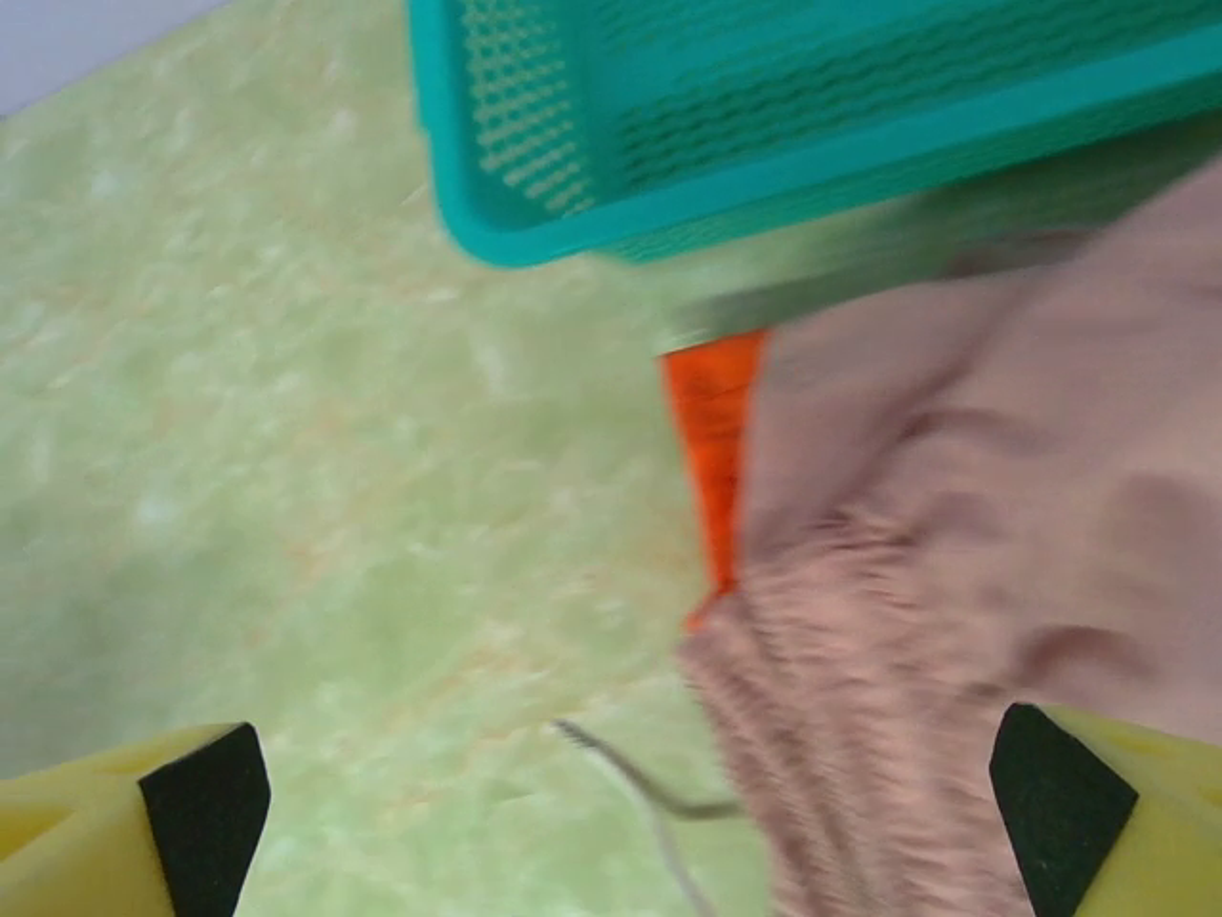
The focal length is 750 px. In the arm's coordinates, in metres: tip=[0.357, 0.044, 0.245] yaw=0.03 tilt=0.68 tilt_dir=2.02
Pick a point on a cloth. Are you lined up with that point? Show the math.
Cloth: at (936, 535)
Spot straight below the gripper: (760, 669)
Offset right in the picture ≈ 0.044 m
Offset up in the picture ≈ 0.031 m
Picture right, in the arm's axes = (cos(yaw), sin(yaw)) = (cos(0.03), sin(0.03)) = (1.000, 0.030)
Picture up, in the arm's axes = (-sin(yaw), cos(yaw)) = (-0.030, 1.000)
Move = offset right · picture right + offset up · picture up = 0.044 · (1.000, 0.030) + 0.031 · (-0.030, 1.000) = (0.043, 0.032) m
Target = tip + move = (0.357, 0.044) + (0.043, 0.032) = (0.400, 0.076) m
Length of the move = √(0.043² + 0.032²) = 0.054 m
Lined up (within 0.02 m)? 0.054 ≥ 0.02, so no
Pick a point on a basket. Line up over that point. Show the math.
Basket: at (634, 128)
Spot straight below the gripper: (760, 669)
Offset right in the picture ≈ -0.061 m
Offset up in the picture ≈ 0.239 m
Picture right, in the arm's axes = (cos(yaw), sin(yaw)) = (cos(0.03), sin(0.03)) = (1.000, 0.030)
Picture up, in the arm's axes = (-sin(yaw), cos(yaw)) = (-0.030, 1.000)
Move = offset right · picture right + offset up · picture up = -0.061 · (1.000, 0.030) + 0.239 · (-0.030, 1.000) = (-0.068, 0.237) m
Target = tip + move = (0.357, 0.044) + (-0.068, 0.237) = (0.289, 0.281) m
Length of the move = √((-0.068)² + 0.237²) = 0.247 m
Lined up to begin with (within 0.02 m)? 0.247 ≥ 0.02, so no
